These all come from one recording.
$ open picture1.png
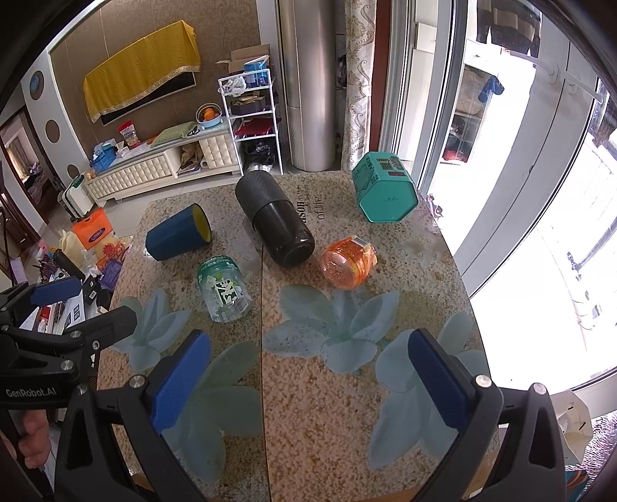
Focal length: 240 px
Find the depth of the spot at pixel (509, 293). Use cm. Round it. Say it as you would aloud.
Fifty-eight centimetres.
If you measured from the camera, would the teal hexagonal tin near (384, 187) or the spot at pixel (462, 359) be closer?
The spot at pixel (462, 359).
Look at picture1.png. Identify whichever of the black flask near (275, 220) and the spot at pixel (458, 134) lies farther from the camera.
The spot at pixel (458, 134).
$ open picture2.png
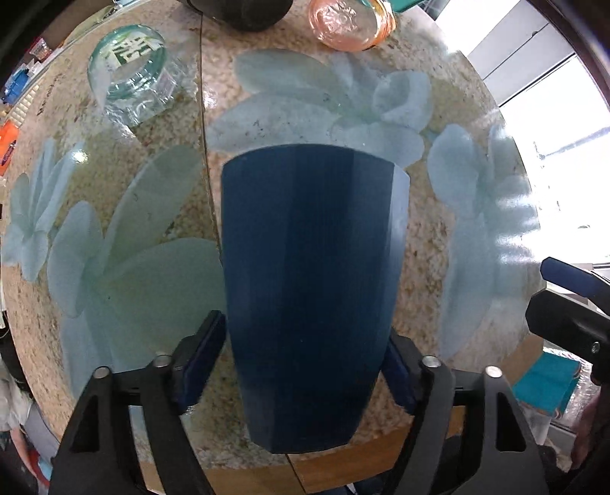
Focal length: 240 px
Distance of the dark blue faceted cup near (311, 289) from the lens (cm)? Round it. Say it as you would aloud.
Six centimetres.
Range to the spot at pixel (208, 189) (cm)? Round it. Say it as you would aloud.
Thirteen centimetres.
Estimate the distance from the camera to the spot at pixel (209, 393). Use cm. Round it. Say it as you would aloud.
Twelve centimetres.
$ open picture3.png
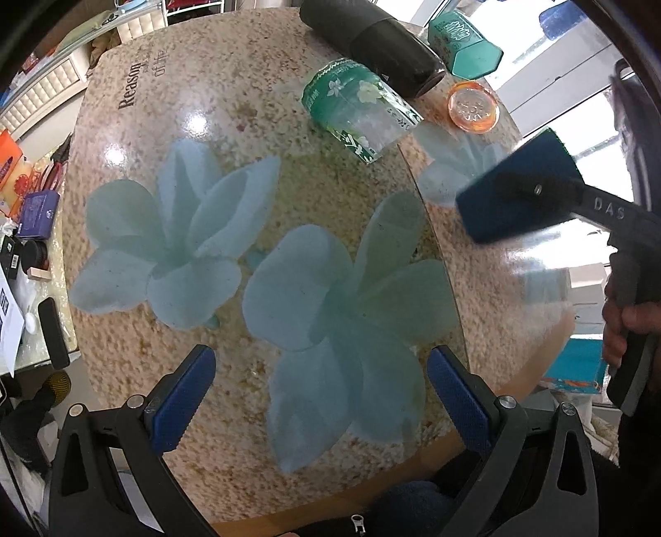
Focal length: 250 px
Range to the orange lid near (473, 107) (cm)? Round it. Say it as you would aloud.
Twenty-one centimetres.
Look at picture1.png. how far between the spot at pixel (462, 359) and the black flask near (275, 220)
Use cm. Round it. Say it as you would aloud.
Thirty-four centimetres.
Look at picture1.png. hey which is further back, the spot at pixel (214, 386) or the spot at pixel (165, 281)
The spot at pixel (165, 281).
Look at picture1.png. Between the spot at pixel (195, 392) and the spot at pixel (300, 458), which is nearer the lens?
The spot at pixel (300, 458).
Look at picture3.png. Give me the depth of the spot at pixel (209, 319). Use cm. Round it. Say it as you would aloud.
Sixteen centimetres.
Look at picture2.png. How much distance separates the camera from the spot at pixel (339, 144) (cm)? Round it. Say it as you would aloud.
Fourteen centimetres.
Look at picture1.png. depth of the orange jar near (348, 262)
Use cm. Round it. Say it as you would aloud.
Thirty centimetres.
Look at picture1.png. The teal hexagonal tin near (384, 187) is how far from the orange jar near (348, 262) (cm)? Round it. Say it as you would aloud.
Fourteen centimetres.
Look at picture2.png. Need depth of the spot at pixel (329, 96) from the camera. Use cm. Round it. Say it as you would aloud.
Fourteen centimetres.
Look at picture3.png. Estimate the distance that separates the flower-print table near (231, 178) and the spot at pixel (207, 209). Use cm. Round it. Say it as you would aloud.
Three centimetres.
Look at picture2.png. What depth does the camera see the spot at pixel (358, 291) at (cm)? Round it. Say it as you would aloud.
Six centimetres.
